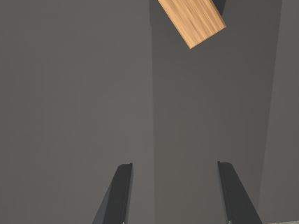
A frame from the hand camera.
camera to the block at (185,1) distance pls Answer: Around 27.1 cm.
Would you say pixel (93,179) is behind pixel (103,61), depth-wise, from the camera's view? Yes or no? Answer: yes
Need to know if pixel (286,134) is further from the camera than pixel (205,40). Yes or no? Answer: yes
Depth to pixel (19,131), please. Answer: 38.3 cm.
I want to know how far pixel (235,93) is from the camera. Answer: 34.7 cm or so.
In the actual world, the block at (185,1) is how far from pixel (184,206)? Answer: Around 27.3 cm.
